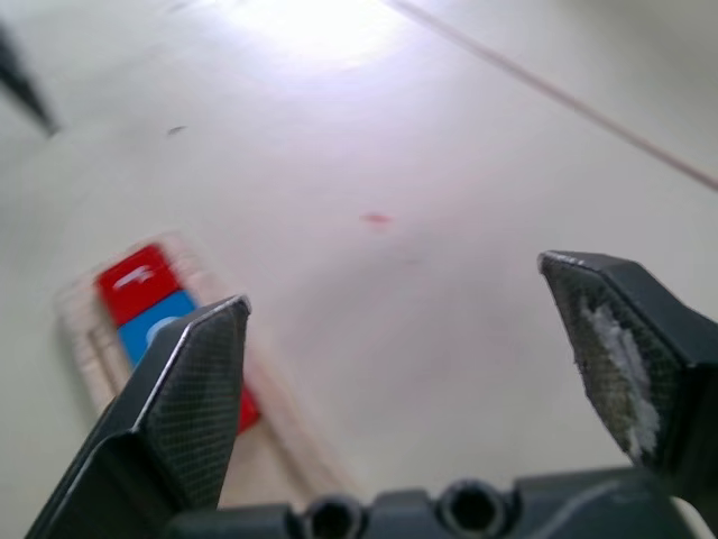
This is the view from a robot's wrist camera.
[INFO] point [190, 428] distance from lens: 2.7 inches
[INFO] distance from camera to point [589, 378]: 3.2 inches
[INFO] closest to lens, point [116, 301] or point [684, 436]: Point [684, 436]
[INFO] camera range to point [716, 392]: 2.2 inches
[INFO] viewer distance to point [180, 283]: 7.5 inches
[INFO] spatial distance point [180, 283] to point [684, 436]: 7.0 inches
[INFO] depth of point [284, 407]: 6.6 inches
